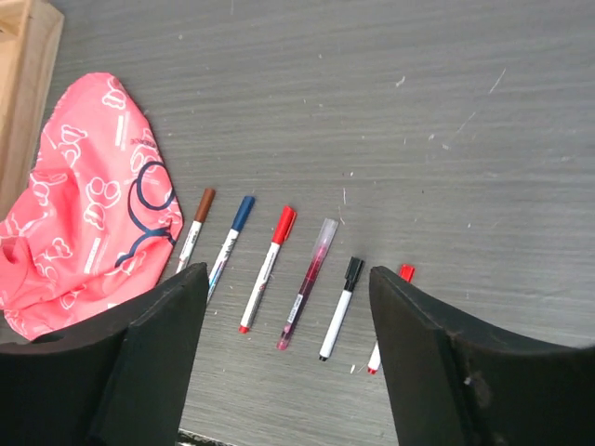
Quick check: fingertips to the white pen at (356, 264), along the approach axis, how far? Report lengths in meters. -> About 0.117 meters
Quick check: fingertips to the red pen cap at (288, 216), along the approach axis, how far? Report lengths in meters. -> About 0.176 meters
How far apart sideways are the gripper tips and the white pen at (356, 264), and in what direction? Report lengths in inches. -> Right: 2.5 inches
